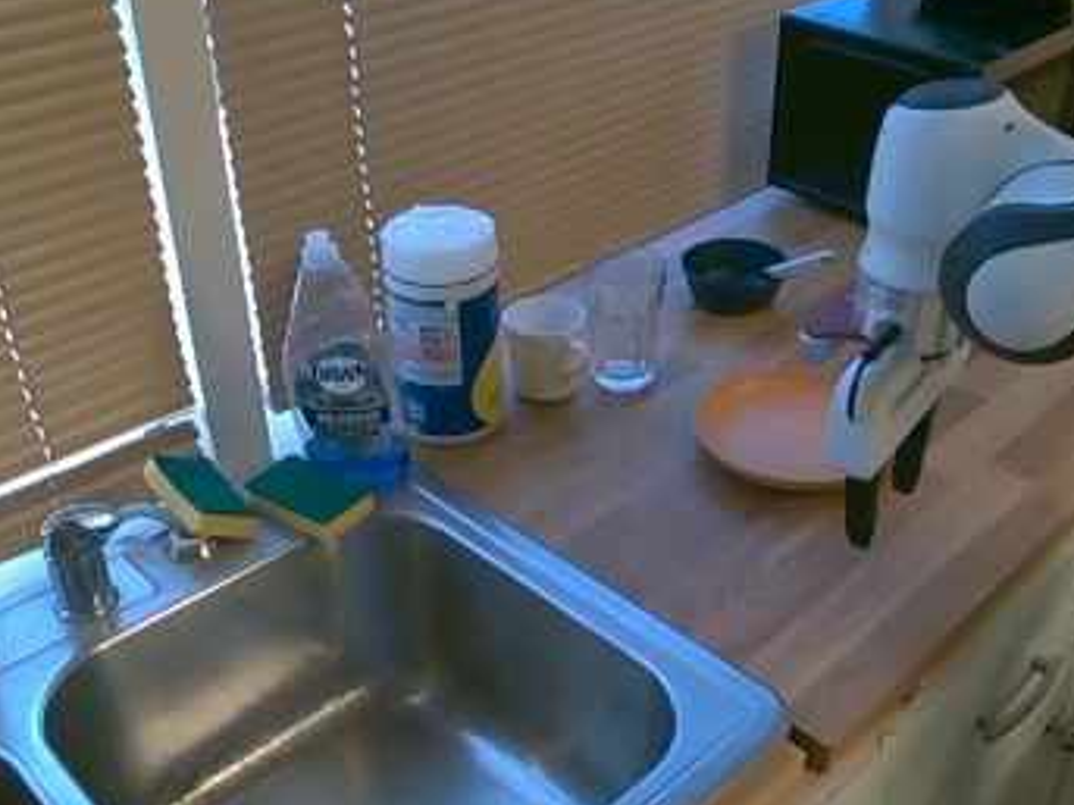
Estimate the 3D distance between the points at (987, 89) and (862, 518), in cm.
32.8
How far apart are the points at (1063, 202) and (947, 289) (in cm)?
8.3
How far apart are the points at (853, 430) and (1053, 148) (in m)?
0.22
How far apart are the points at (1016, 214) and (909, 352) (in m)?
0.17
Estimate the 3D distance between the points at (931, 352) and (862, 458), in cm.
8.9
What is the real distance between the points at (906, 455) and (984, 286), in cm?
30.5
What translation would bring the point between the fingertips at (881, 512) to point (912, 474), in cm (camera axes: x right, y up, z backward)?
2.9, 2.9, -1.5
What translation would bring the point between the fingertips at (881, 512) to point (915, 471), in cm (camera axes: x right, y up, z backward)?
3.1, 3.1, -1.2
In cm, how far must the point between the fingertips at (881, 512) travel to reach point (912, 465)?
4.7
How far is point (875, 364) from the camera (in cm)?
85.9
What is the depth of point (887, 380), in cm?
85.0
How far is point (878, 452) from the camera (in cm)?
87.8
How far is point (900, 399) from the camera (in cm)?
89.0
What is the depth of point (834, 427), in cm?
86.9
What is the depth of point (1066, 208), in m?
0.71
